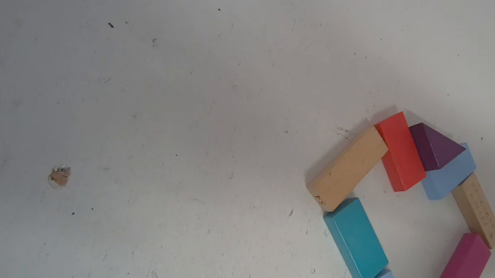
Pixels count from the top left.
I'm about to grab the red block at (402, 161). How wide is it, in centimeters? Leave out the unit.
3.3

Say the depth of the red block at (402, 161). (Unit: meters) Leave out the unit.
0.255

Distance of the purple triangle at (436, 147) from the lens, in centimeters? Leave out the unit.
25.5

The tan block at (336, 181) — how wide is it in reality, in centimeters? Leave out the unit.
2.8

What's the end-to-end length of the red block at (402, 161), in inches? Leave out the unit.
2.4

